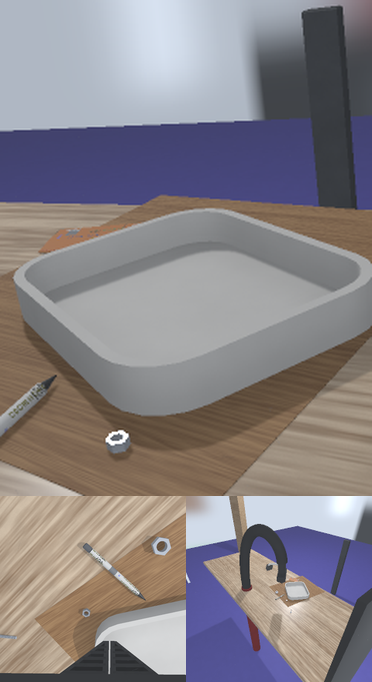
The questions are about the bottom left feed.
Which is nearer the fingertip pads, the tray or the nut @ (86, 614)?
The nut

Estimate the vertical offset, in the end effector's frame, from the end-effector axis to the pen.
Up: 0.018 m

In the left-right direction, how far is the bolt from the fingers?
Left: 0.145 m

How far forward along the tool axis does the pen sit relative to the gripper's fingertips?
0.129 m

If the hand keeps moving straight where it points, how far until the fingertips are level with the bolt?
0.129 m

